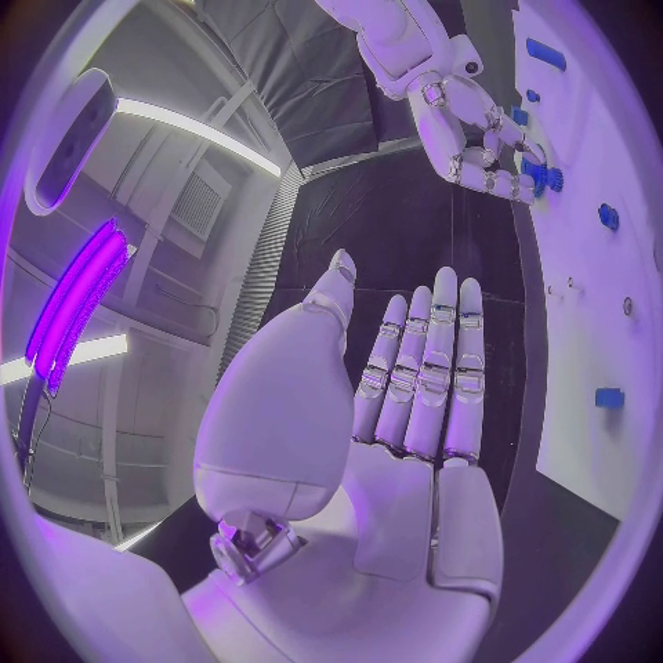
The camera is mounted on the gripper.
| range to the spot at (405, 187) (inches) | 33 |
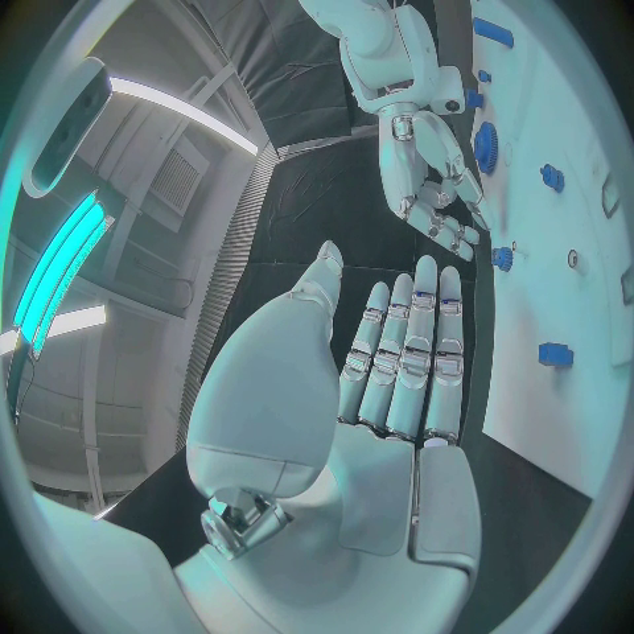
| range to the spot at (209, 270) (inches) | 58 |
